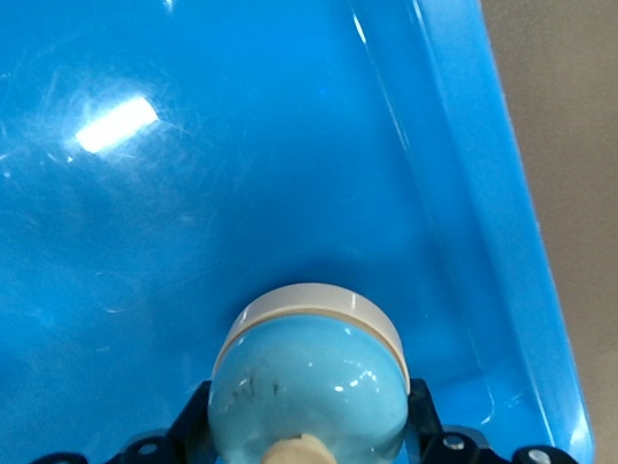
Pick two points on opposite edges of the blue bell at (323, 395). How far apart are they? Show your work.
Physical span ≈ 5.6 cm
Endpoints: (210, 395), (407, 395)
Span in the image = 407 − 210 = 197 px
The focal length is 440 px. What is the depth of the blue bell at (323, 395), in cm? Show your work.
Depth = focal length × physical span ÷ span in the image = 440 × 5.6 ÷ 197 = 12.5 cm
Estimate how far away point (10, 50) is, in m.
0.129
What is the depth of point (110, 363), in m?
0.168
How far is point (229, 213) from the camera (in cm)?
14.6
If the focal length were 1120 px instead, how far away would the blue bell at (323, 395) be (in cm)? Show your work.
Depth = focal length × physical span ÷ span in the image = 1120 × 5.6 ÷ 197 = 31.8 cm
